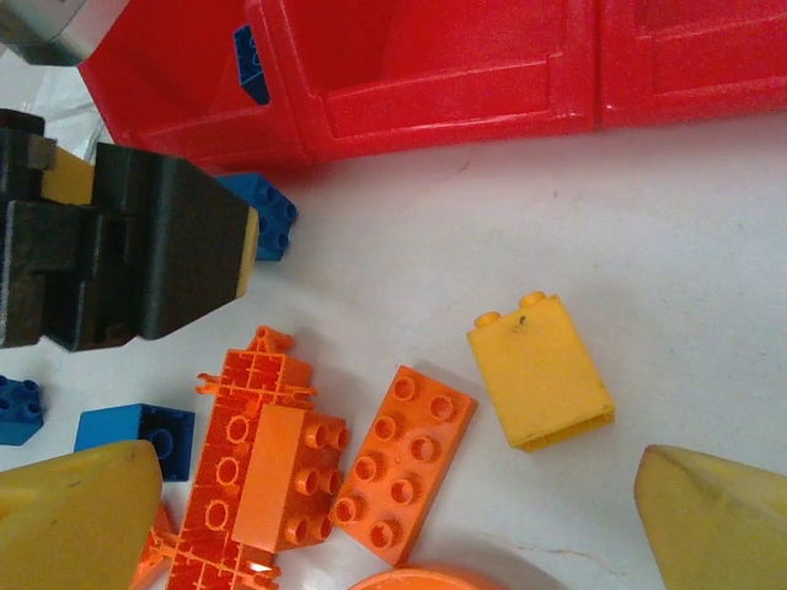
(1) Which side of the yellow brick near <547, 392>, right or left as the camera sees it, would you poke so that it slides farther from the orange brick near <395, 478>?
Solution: Left
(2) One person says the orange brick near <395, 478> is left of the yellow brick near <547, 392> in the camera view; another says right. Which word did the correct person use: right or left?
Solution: Left
